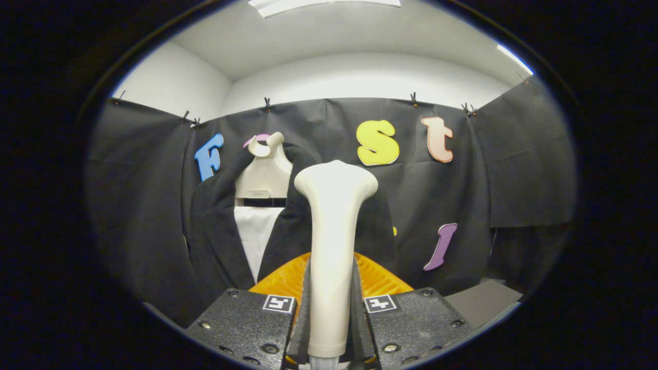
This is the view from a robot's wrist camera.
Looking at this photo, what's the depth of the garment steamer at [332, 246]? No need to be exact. Estimated at 11 centimetres.
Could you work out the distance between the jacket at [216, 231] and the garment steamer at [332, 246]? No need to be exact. That's roughly 23 centimetres.
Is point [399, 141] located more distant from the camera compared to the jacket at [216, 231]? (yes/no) Yes.
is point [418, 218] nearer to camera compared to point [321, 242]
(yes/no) No.
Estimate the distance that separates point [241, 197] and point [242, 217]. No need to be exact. That's roughly 4 centimetres.
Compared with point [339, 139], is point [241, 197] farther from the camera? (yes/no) No.
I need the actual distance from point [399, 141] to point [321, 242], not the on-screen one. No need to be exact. 74 centimetres
